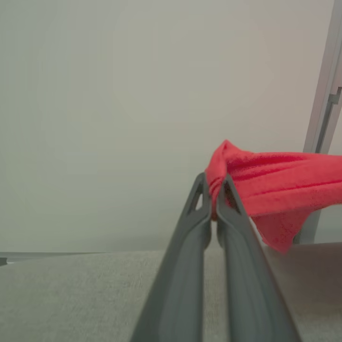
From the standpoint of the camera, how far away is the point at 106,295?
10.93 inches

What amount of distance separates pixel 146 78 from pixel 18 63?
0.739 ft

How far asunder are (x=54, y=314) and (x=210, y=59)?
0.412m

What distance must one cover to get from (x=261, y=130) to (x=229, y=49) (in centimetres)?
16.1

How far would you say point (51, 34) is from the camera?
0.421 m

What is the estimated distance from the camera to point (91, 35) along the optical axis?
0.412 metres

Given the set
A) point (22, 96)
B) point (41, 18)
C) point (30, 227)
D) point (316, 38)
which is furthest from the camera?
point (30, 227)

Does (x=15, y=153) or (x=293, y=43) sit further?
(x=15, y=153)

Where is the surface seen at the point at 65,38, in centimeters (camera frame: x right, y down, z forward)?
(-17.5, -22.3, 42.0)

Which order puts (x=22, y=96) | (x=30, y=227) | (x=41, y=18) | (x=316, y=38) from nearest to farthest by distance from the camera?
(x=316, y=38) → (x=41, y=18) → (x=22, y=96) → (x=30, y=227)

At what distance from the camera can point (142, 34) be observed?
398 millimetres

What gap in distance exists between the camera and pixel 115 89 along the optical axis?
1.465 feet

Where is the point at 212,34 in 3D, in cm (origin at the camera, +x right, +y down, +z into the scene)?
(6.8, -23.2, 37.9)

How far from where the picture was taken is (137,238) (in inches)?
24.11

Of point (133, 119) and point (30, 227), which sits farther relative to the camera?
point (30, 227)

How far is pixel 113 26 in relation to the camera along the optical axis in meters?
0.399

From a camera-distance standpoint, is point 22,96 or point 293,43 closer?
point 293,43

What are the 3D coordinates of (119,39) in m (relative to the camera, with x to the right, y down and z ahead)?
(-0.086, -0.222, 0.408)

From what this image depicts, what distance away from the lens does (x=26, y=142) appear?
0.525m

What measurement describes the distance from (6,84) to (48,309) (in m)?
0.401

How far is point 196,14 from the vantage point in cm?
37.2

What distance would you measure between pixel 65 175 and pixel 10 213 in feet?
0.684

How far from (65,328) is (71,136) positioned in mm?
351
